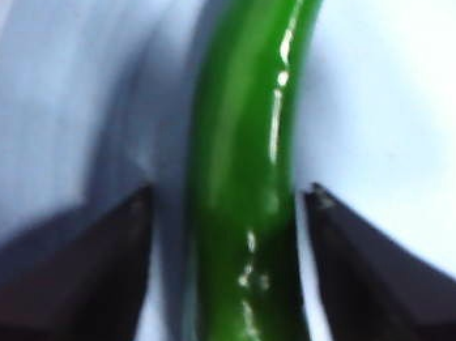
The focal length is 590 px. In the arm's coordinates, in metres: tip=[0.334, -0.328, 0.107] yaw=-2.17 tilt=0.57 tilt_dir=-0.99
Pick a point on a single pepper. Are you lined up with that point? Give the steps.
Single pepper: pixel (255, 109)
Spot straight below the gripper: (231, 204)
Error right in the image ≈ 0.002 m
Error up in the image ≈ 0.020 m
Image right, in the arm's axes = (cos(yaw), sin(yaw)) = (cos(-2.17), sin(-2.17)) = (-0.564, -0.826)
Image up, in the arm's axes = (-sin(yaw), cos(yaw)) = (0.826, -0.564)
Move = error right × image right + error up × image up = 0.002 × (-0.564, -0.826) + 0.020 × (0.826, -0.564) = (0.015, -0.013) m
Goal = tip + move = (0.334, -0.328) + (0.015, -0.013) = (0.349, -0.341) m
Distance to move = √(0.015² + (-0.013)²) = 0.01985 m
Lined up (within 0.02 m)? 0.01985 < 0.02, so yes
